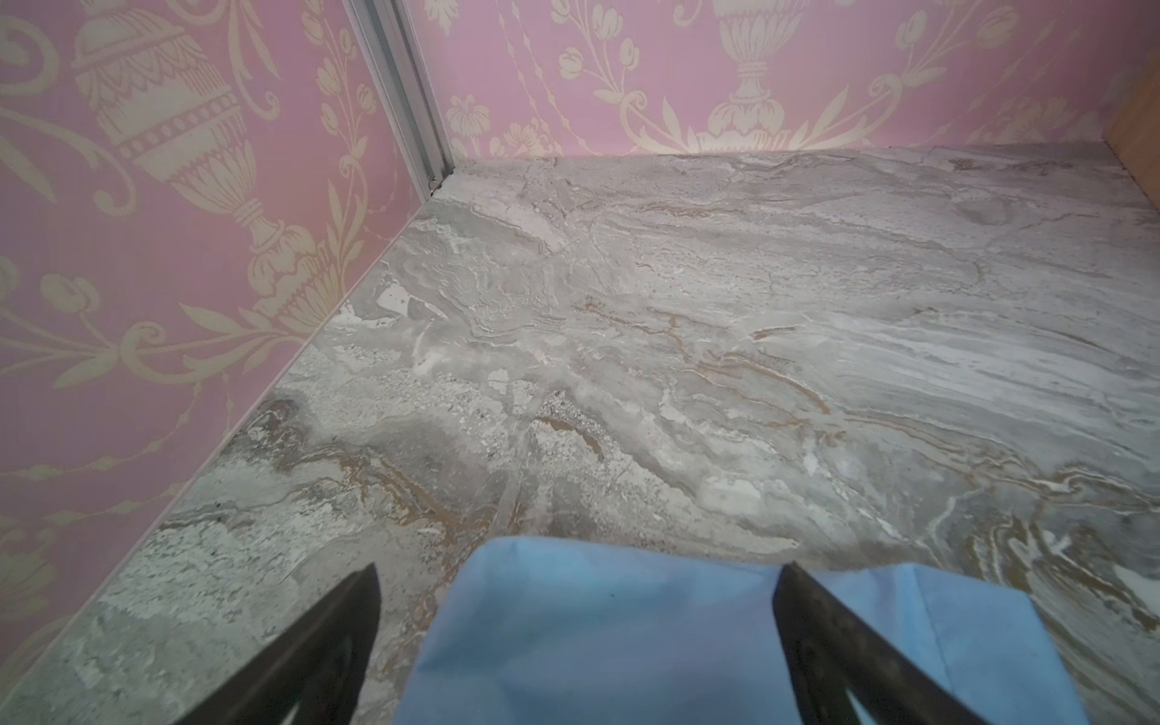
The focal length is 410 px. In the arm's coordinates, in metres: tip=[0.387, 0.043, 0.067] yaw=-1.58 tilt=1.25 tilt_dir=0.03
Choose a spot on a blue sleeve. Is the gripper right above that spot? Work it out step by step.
Blue sleeve: pixel (626, 641)
Spot straight below the gripper: (587, 631)
Gap right in the image ≈ 0.011 m
Gap up in the image ≈ -0.002 m
Image right, in the arm's axes = (cos(yaw), sin(yaw)) = (cos(-1.58), sin(-1.58)) = (-0.009, -1.000)
Image up, in the arm's axes = (-sin(yaw), cos(yaw)) = (1.000, -0.009)
Move = gap right × image right + gap up × image up = 0.011 × (-0.009, -1.000) + (-0.002) × (1.000, -0.009) = (-0.002, -0.011) m
Target = tip + move = (0.387, 0.043) + (-0.002, -0.011) = (0.385, 0.032) m
Length of the move = √((-0.002)² + (-0.011)²) = 0.011 m
Lined up (within 0.02 m)? 0.011 < 0.02, so yes
